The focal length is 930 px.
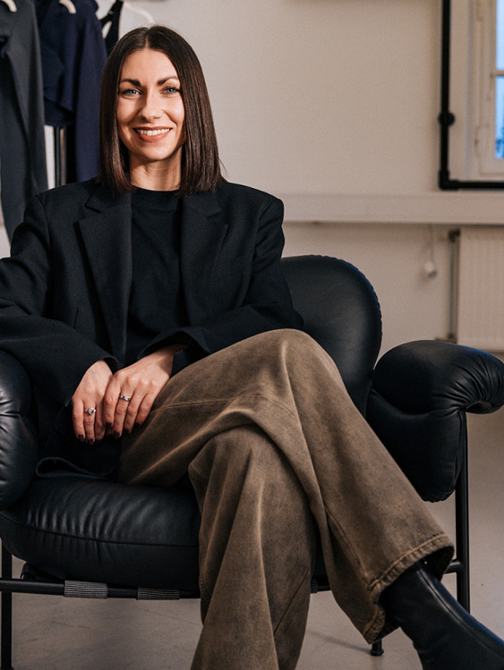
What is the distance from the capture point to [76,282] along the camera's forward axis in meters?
1.75

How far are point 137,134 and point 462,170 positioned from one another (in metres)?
2.80

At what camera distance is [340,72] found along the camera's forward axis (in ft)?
14.3

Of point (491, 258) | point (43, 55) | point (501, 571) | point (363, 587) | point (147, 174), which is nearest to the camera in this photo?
point (363, 587)

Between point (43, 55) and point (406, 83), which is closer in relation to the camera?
point (43, 55)

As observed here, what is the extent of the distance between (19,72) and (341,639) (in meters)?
2.28

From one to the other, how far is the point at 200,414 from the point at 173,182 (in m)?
0.64

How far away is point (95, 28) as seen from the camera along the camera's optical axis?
337cm

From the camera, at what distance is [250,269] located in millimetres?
1824

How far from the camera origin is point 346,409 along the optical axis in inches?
52.3

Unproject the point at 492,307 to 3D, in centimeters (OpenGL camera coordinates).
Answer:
(110, 13, -428)

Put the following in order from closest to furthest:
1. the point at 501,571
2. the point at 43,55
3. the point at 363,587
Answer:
the point at 363,587 < the point at 501,571 < the point at 43,55

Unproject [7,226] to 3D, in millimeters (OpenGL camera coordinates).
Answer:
(-895, 396, -3418)

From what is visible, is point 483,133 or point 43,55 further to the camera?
point 483,133

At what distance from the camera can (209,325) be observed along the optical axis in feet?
5.53

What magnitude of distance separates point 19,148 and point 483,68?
2.17m

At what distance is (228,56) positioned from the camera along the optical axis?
4431mm

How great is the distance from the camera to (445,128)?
4.27m

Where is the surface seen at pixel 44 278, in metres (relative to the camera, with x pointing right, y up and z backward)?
(-0.39, 0.11, -1.77)

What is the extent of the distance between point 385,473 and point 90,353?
563 mm

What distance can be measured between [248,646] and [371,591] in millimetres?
179

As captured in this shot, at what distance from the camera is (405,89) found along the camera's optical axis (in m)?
4.32
